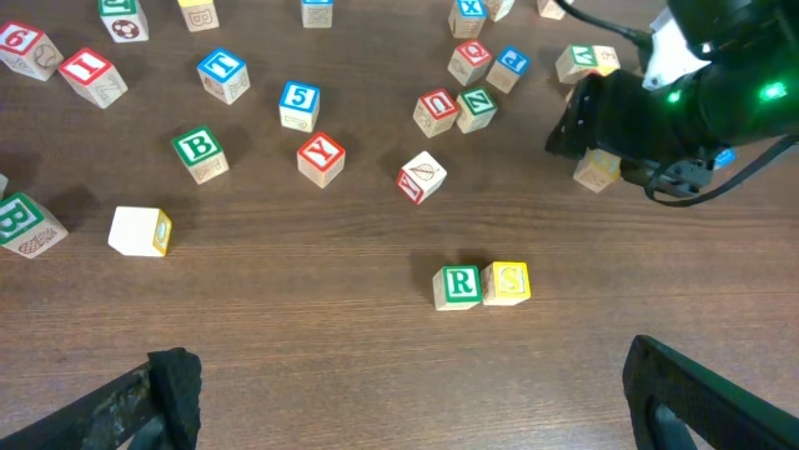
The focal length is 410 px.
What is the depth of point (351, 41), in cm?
44.0
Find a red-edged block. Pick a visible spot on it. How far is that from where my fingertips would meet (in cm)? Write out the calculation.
Where the fingertips would meet: at (395, 369), depth ~ 9.5 cm
Red-edged block: at (320, 155), depth ~ 34.5 cm
Forward = object depth - fingertip depth = 34.5 - 9.5 = 25.0 cm
Right of the fingertips ~ -6.7 cm
Down from the fingertips ~ -9.3 cm
Distance = sqrt(forward**2 + right**2 + down**2) = sqrt(25.0**2 + (-6.7)**2 + (-9.3)**2) = 27.5 cm
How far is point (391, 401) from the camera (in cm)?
31.1
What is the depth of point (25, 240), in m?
0.28
